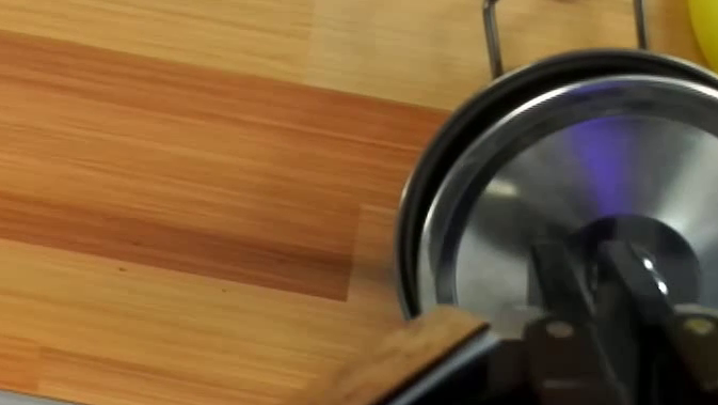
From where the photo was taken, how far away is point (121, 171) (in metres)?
0.24

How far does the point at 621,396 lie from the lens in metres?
0.10

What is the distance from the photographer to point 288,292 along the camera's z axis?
0.24m

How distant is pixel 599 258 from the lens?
162 millimetres

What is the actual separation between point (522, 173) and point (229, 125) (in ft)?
0.31

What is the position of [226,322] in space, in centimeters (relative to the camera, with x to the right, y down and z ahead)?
(-4.0, 3.7, 25.0)

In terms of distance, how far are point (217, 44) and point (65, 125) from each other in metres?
0.05

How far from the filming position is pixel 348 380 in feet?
0.37

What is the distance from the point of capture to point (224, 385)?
0.26 metres

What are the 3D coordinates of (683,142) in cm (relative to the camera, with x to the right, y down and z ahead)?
(7.2, -1.3, 16.7)

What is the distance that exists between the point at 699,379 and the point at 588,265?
6.8 centimetres

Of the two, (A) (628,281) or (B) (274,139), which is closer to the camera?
(A) (628,281)

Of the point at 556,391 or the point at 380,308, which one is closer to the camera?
the point at 556,391

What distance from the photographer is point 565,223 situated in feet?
0.57

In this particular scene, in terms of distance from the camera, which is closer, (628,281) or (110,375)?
(628,281)

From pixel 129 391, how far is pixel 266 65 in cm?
11.5

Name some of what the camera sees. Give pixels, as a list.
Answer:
- silver pot [462, 113]

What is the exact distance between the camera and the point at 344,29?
8.61 inches
